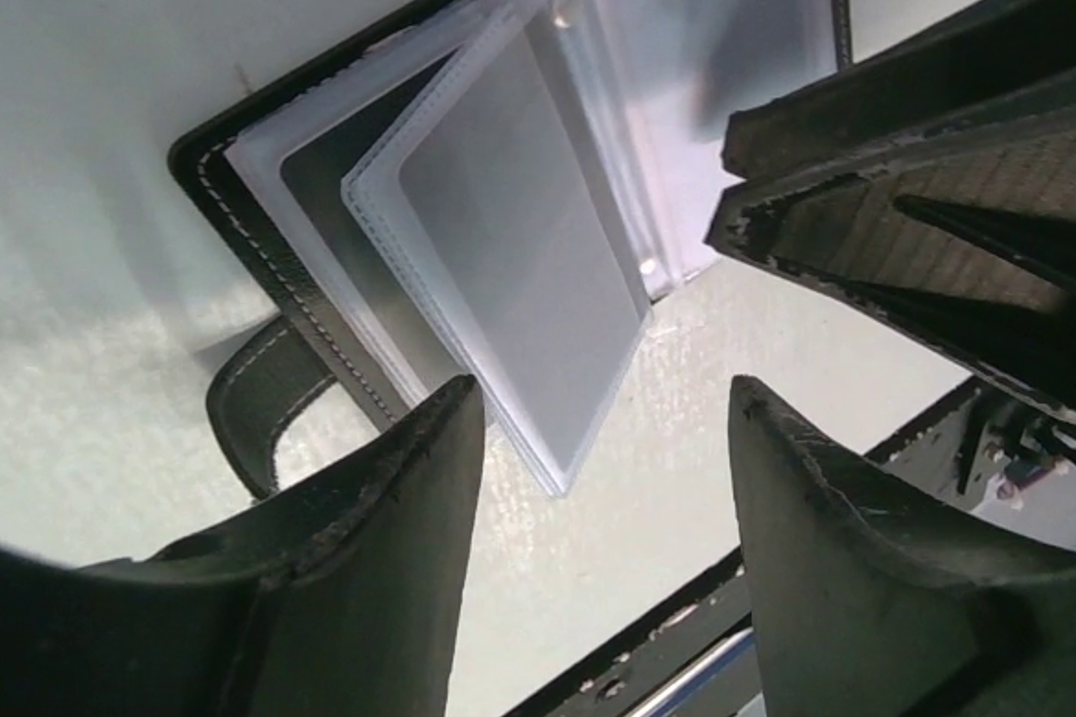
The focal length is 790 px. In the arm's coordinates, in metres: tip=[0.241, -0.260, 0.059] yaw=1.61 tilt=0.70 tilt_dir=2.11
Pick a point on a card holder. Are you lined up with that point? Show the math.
Card holder: pixel (459, 190)
Spot straight below the gripper: (473, 279)
Offset right in the picture ≈ -0.015 m
Offset up in the picture ≈ 0.037 m
Picture right, in the arm's axes = (cos(yaw), sin(yaw)) = (cos(1.61), sin(1.61)) = (-0.039, 0.999)
Picture up, in the arm's axes = (-sin(yaw), cos(yaw)) = (-0.999, -0.039)
Move = offset right · picture right + offset up · picture up = -0.015 · (-0.039, 0.999) + 0.037 · (-0.999, -0.039) = (-0.036, -0.016) m
Target = tip + move = (0.241, -0.260) + (-0.036, -0.016) = (0.205, -0.276) m
Length of the move = √((-0.036)² + (-0.016)²) = 0.039 m
Lined up (within 0.02 m)? 0.039 ≥ 0.02, so no
